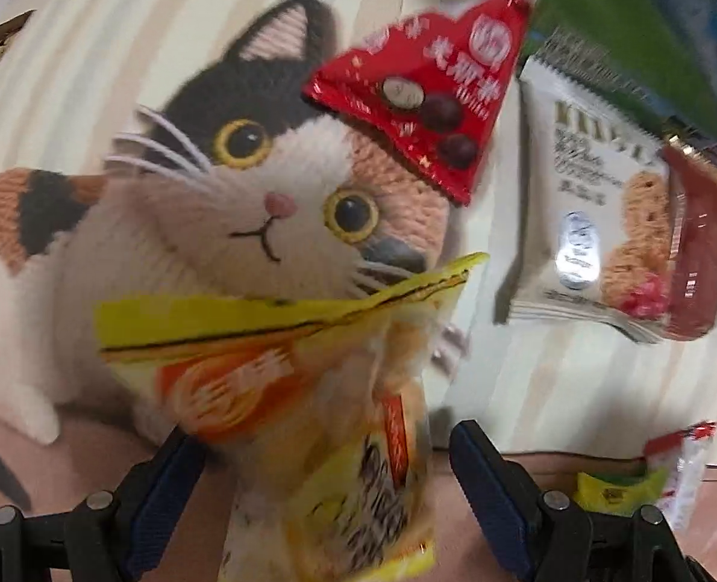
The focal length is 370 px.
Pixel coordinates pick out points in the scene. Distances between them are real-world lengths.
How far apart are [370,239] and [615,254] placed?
94 mm

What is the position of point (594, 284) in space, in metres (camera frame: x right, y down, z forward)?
(0.088, -0.004, 0.118)

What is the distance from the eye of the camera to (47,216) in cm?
10.3

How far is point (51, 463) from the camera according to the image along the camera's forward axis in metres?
0.10

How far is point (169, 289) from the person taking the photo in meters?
0.11

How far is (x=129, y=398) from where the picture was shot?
112 mm

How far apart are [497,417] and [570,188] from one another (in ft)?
0.31

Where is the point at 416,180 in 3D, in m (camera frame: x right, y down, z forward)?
(0.020, -0.038, 0.123)

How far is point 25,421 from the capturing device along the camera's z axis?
0.331 feet

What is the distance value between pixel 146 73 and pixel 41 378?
0.13 metres

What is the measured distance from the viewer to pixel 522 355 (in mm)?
138

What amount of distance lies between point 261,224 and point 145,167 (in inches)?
1.88

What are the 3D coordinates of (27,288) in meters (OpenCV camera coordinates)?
(-0.129, -0.004, 0.102)

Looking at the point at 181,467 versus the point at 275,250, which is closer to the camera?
the point at 181,467

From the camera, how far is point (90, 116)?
10.1cm

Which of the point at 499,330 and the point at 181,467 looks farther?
the point at 499,330

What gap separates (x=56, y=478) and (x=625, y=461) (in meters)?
0.29

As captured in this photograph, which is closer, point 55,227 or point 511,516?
point 511,516

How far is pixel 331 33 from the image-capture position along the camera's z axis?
113 mm

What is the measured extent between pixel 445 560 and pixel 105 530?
0.15 metres

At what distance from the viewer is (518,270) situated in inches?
5.29
